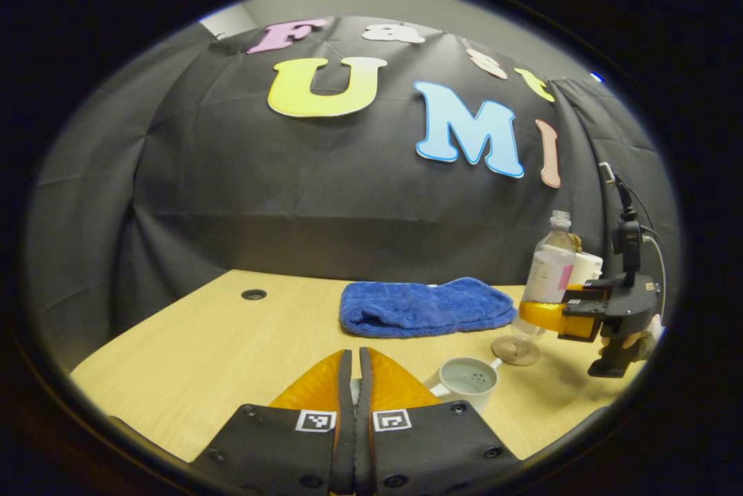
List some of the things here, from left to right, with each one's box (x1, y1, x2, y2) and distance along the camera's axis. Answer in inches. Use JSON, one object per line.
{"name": "blue towel", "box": [340, 278, 516, 338], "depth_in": 14.1}
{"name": "blue letter", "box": [414, 81, 524, 178], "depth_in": 19.0}
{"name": "white mug", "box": [427, 357, 502, 414], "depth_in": 6.7}

